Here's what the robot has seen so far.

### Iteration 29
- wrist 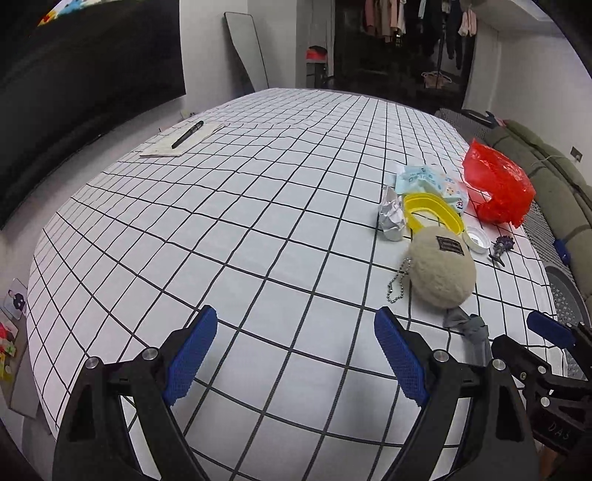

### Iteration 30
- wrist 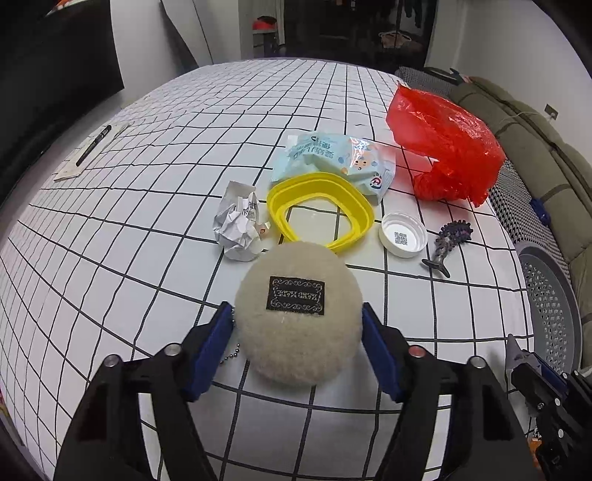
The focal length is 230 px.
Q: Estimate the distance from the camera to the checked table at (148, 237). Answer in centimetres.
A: 16.3 cm
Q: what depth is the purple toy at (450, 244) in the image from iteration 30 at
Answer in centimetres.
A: 15.4 cm
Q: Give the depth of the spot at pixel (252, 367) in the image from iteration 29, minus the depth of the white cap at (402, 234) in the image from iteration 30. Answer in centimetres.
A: -3.9 cm
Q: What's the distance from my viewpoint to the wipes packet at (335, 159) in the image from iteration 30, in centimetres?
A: 17.9 cm
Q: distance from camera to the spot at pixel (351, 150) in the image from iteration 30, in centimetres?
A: 18.5 cm
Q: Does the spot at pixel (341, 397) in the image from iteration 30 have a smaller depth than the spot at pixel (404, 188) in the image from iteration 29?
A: Yes
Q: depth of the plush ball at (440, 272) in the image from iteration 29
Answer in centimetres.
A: 13.8 cm
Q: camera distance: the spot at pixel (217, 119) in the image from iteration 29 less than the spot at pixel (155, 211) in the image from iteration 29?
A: No
